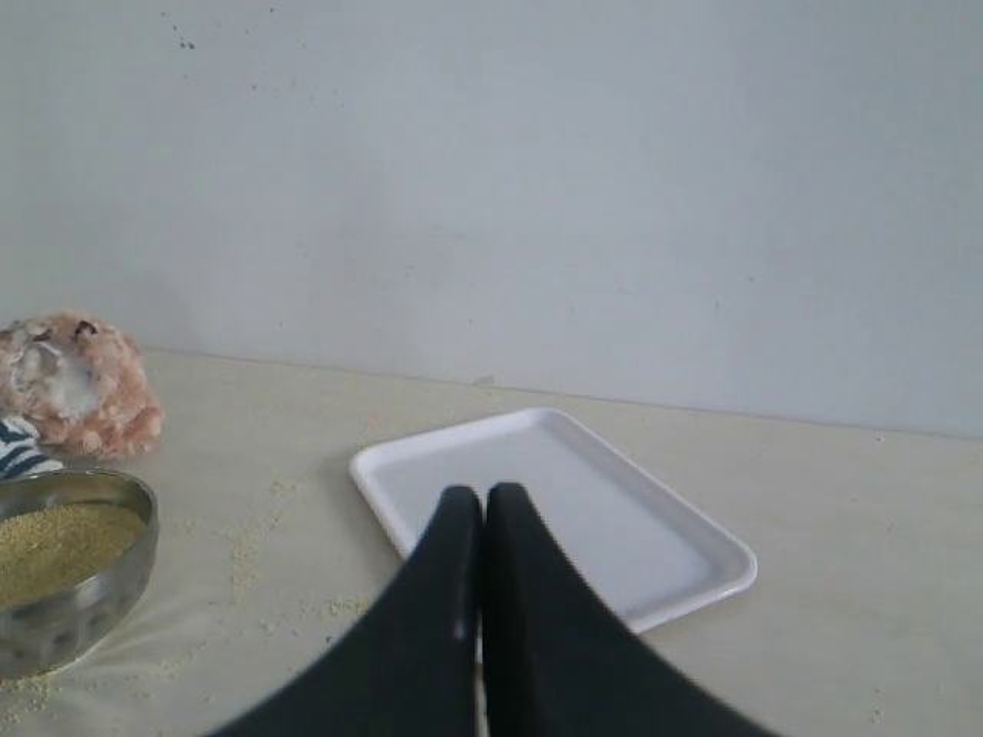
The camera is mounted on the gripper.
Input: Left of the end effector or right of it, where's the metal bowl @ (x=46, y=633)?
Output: The answer is left.
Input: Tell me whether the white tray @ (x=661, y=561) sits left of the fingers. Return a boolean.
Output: false
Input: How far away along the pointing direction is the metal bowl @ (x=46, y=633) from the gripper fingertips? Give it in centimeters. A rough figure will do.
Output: 19 cm from the fingertips.
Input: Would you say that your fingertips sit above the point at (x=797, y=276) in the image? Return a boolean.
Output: False.
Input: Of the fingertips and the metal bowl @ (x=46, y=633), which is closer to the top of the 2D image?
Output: The fingertips are nearer the top of the 2D image than the metal bowl @ (x=46, y=633).
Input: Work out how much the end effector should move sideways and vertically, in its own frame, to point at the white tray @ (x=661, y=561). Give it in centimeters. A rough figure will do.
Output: Shift 11 cm to the right and 23 cm down.
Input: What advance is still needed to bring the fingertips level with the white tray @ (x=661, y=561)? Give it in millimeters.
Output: Something like 298 mm.
